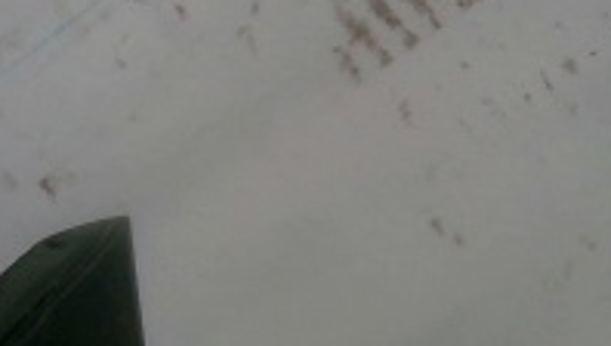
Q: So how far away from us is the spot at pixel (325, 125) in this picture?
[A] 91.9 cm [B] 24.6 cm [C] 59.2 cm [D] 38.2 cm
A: B
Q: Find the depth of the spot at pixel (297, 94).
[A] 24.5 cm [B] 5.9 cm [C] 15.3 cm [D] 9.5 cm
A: A
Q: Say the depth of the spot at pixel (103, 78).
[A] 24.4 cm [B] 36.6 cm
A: A
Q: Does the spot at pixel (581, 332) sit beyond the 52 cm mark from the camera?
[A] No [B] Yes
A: A
